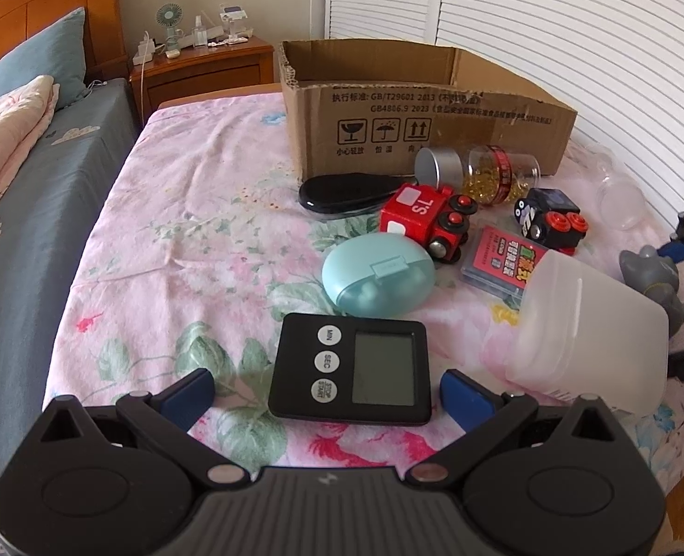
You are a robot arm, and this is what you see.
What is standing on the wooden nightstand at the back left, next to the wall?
A small green fan is standing there, along with a few other small items.
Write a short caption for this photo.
A robot gripper reaches over a floral cloth scattered with toys, containers and small household items.
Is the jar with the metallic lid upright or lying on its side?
The jar is lying on its side.
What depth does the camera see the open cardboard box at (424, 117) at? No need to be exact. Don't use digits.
twenty-two centimetres
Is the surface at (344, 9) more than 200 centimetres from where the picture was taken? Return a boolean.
false
